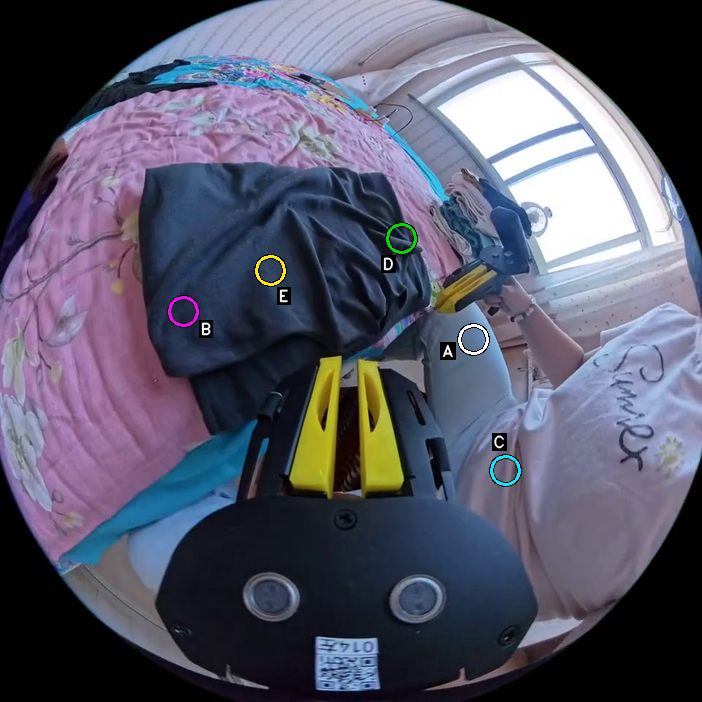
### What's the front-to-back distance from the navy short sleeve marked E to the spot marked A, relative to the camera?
21.4 cm

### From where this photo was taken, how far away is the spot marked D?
36.6 cm

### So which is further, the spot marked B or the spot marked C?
The spot marked C

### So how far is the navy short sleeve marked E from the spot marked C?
32.9 cm

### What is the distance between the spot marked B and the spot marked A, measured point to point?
49.5 cm

